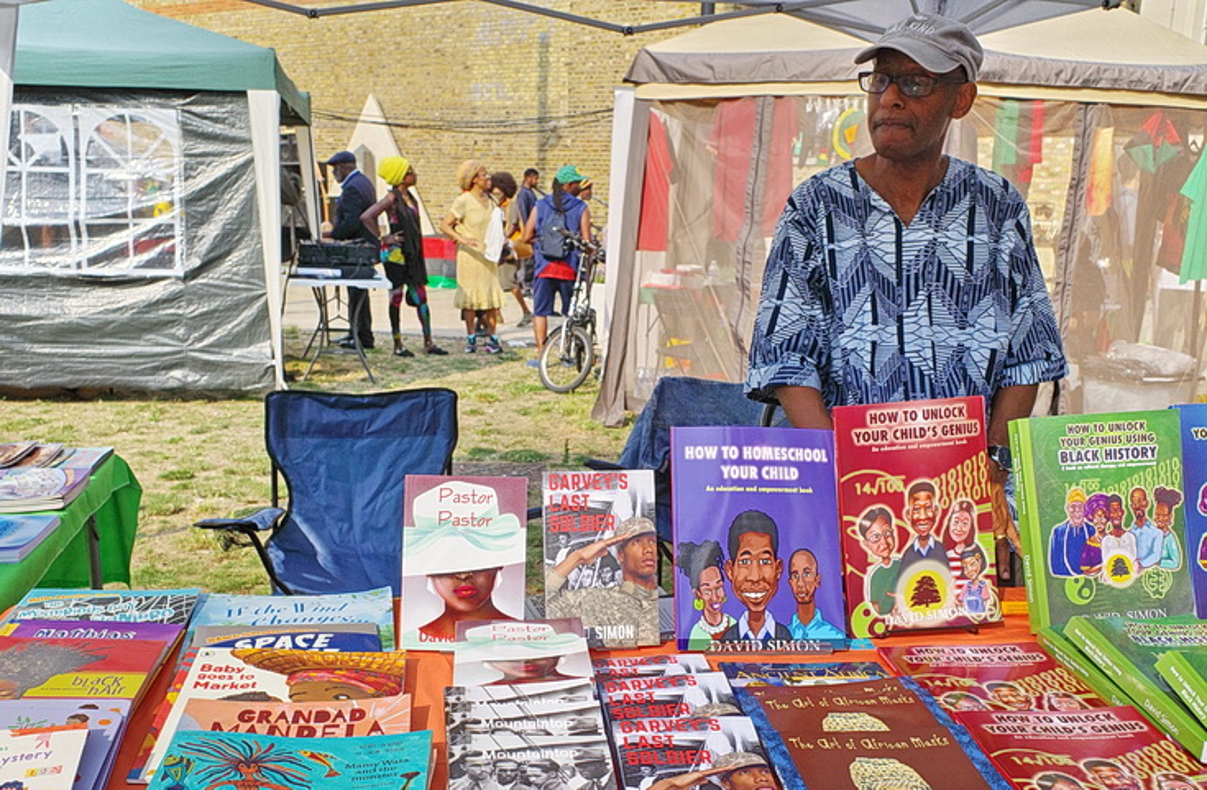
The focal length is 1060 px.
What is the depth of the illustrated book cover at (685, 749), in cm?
133.3
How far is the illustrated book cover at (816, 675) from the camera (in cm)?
157.5
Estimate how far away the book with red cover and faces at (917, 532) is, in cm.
175.0
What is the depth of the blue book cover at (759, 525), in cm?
171.4
